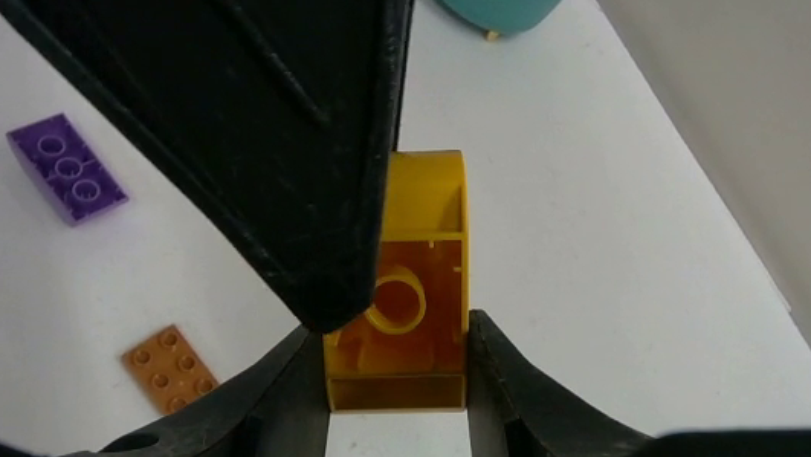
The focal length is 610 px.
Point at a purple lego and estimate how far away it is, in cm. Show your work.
Pixel: (49, 147)
Edges: (40, 187), (89, 150)
Size in the image = sqrt((89 - 40)**2 + (187 - 150)**2) = 61 px
Actual size ~ 3.3 cm
Depth = focal length * actual size / size in the image = 610 * 3.3 / 61 = 33.0 cm
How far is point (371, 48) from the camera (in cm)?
8.2
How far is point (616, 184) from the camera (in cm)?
57.0
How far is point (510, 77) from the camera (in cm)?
56.5
